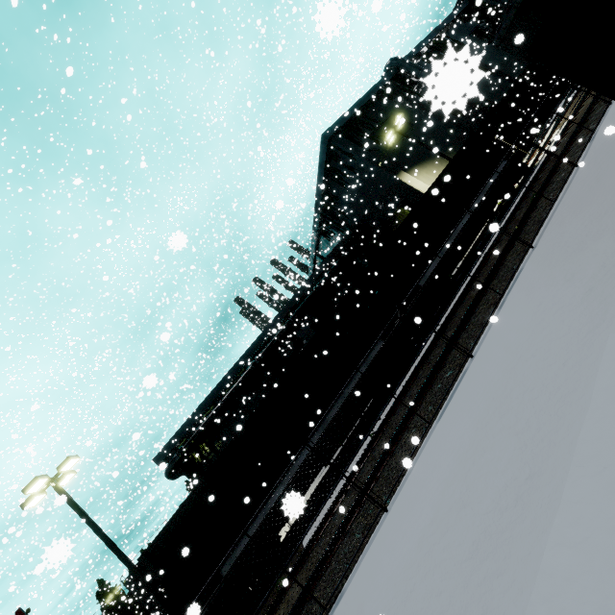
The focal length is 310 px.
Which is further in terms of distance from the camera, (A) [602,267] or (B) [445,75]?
(A) [602,267]

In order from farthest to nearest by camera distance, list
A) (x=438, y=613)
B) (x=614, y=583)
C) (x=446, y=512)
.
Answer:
(x=446, y=512), (x=438, y=613), (x=614, y=583)

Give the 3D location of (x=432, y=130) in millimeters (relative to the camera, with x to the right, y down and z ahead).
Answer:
(12183, -17225, 29875)

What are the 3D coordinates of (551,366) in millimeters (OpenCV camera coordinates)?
(3952, 959, 4988)

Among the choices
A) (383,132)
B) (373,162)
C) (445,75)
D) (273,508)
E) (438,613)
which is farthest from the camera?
(383,132)

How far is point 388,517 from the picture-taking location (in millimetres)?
6234

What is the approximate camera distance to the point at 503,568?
3561 mm

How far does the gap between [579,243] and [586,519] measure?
6.74 m

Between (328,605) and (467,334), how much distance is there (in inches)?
281

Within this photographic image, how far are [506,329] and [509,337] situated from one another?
510mm

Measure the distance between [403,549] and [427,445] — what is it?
228 cm

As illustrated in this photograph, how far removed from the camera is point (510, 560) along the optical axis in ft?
11.6

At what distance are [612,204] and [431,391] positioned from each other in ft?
19.8

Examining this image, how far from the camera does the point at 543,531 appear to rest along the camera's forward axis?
11.2 ft

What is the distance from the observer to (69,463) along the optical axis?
13977 mm

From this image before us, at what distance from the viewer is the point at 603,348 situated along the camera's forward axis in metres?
4.39

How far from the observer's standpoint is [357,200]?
32750 millimetres

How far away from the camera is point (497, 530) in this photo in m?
3.93

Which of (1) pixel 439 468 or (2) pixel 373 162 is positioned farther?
(2) pixel 373 162

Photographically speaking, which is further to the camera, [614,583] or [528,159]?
[528,159]

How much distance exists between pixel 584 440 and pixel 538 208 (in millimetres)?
10590

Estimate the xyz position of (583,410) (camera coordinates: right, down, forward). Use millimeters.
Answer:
(3592, 1343, 3998)

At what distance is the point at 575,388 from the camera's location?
4375 millimetres
